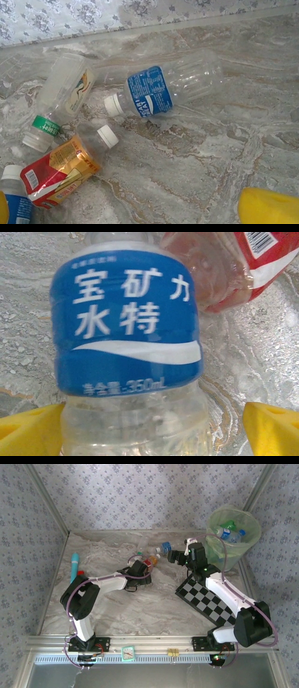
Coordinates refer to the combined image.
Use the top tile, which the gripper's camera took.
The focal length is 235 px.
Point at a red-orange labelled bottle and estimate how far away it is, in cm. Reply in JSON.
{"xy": [63, 172], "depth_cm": 28.8}
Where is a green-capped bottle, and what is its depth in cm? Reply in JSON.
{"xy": [63, 97], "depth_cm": 35.9}
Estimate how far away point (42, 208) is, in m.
0.330
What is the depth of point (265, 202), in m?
0.078
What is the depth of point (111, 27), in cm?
50.5
